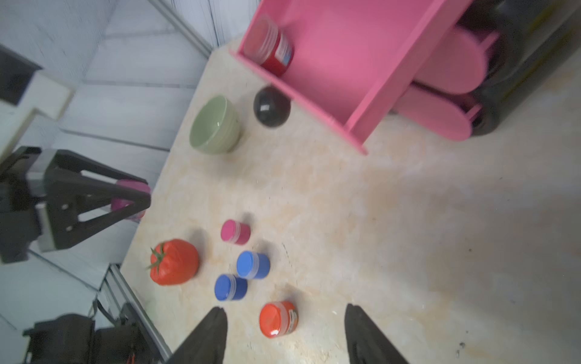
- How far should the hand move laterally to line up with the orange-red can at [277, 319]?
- Left 1.1cm
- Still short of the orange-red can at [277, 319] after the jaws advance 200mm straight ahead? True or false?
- False
